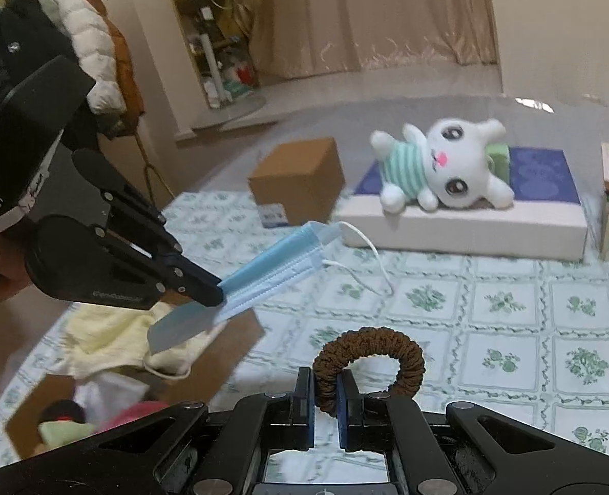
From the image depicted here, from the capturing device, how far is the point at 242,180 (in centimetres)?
92.7

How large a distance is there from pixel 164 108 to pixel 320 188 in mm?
1411

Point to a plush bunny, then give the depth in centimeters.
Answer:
(443, 165), 46.8 centimeters

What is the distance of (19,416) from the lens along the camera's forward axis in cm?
37.6

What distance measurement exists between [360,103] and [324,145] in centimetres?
65.1

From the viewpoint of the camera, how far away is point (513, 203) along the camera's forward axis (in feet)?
1.542

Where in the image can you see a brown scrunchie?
(371,360)

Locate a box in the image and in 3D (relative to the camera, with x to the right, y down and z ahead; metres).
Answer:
[468, 227], at (0.216, -0.030, 0.476)

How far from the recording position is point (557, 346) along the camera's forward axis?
33.6cm

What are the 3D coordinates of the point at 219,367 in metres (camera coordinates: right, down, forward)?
(-0.099, 0.136, 0.418)

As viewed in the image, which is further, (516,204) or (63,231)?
(516,204)

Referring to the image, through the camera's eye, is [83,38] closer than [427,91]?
Yes

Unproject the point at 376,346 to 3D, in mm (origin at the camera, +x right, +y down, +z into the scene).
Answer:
(28, 39, 145)

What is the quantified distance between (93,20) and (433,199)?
3.892ft

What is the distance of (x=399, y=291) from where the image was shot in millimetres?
479

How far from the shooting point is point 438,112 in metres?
1.002

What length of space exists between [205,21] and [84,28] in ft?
2.375

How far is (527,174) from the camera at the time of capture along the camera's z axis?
524 millimetres

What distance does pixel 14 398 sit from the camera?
1.604 ft

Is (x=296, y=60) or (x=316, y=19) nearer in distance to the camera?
(x=316, y=19)
